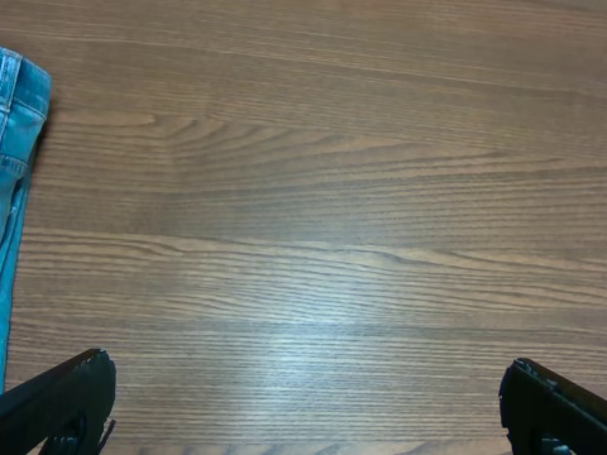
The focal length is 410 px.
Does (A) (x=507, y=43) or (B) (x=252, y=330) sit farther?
(A) (x=507, y=43)

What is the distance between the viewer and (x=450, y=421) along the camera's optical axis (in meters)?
0.33

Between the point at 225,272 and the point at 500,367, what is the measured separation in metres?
0.25

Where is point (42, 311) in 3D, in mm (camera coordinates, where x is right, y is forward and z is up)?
(-199, 314, -64)

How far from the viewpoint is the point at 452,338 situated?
0.36 meters

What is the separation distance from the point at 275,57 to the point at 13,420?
0.44m

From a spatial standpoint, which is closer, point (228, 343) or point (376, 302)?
point (228, 343)

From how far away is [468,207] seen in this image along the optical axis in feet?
1.35

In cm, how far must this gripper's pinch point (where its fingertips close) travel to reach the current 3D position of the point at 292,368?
24.7

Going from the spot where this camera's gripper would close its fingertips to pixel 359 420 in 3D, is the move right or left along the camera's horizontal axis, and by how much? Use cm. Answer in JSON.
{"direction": "right", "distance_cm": 4.4}

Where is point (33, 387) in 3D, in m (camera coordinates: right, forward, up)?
(-0.047, 0.072, -0.028)

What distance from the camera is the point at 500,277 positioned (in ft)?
1.28

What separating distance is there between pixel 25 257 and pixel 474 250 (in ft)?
1.29

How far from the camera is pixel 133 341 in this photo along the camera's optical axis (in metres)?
0.32

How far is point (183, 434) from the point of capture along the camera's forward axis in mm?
299

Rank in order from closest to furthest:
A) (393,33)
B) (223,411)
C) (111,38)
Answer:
(223,411)
(111,38)
(393,33)

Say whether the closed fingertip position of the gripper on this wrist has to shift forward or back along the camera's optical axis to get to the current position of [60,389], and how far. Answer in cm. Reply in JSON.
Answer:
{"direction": "back", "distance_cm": 1.9}

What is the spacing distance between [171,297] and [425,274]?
0.736 feet

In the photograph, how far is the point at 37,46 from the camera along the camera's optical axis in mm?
403

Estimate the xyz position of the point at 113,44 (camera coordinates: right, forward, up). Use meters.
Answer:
(-0.193, 0.418, 0.186)

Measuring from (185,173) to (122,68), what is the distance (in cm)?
13.4

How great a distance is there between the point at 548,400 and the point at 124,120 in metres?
0.40

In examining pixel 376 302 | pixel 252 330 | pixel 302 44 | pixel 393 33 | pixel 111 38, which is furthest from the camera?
pixel 393 33

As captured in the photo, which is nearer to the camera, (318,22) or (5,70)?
(5,70)

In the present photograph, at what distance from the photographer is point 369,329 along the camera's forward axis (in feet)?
1.15

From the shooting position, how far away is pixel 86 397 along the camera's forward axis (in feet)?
0.28

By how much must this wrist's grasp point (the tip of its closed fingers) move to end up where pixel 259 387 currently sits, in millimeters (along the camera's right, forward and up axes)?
(-35, 224, -91)
